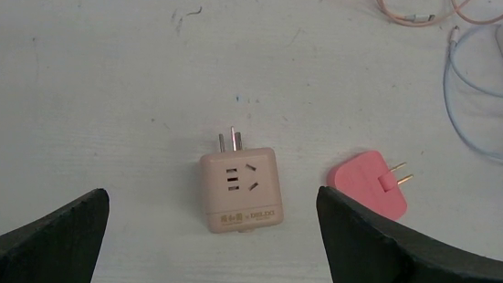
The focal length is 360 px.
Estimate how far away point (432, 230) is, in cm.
33.2
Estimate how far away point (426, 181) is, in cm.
34.0
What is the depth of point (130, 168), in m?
0.30
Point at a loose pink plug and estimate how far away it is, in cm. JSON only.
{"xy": [372, 183], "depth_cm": 31.5}
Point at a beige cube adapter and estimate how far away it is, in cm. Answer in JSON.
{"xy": [242, 190], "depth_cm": 25.4}
